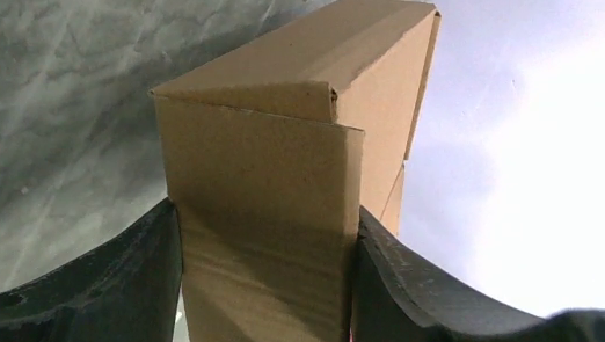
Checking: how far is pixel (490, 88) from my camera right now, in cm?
It's about 65.7 cm away.
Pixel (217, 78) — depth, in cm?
12.5 cm or so.
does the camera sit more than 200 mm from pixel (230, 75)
no
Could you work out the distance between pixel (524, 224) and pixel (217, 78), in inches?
~25.7 in
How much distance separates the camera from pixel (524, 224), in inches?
Pixel (524, 224) sits about 27.0 in away.
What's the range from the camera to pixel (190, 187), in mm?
The camera is 129 mm from pixel (190, 187).
